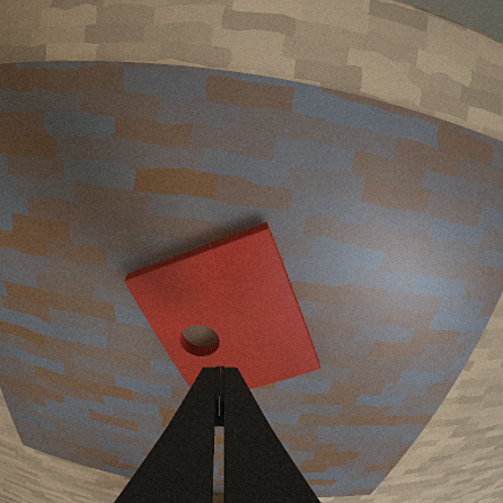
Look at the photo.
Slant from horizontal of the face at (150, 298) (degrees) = 0 deg
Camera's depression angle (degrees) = 66 deg
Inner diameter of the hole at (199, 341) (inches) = 1 inch
